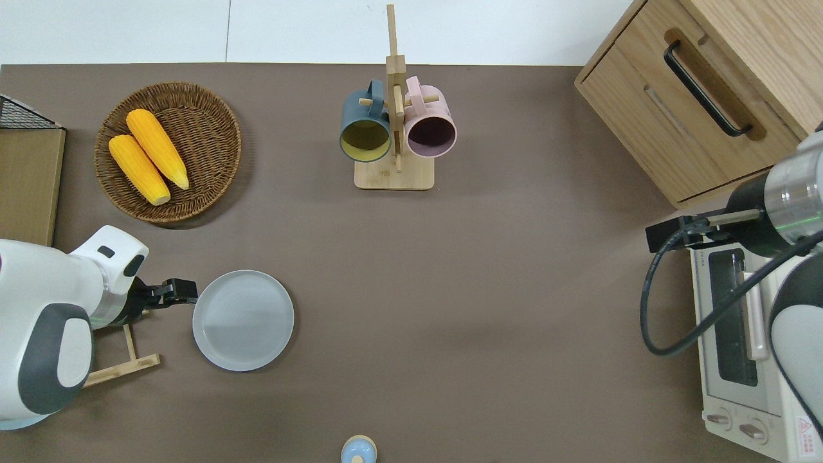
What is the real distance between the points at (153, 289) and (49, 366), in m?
0.225
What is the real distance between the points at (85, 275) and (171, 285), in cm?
14.0
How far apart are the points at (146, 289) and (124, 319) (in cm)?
4.9
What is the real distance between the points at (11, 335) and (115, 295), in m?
0.135
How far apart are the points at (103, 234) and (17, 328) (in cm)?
17.3
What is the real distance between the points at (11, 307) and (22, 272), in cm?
3.4
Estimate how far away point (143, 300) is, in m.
0.621
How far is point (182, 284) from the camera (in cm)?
66.9
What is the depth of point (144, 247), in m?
0.576
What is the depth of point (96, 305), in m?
0.527
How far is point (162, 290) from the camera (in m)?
0.648
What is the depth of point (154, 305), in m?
0.662
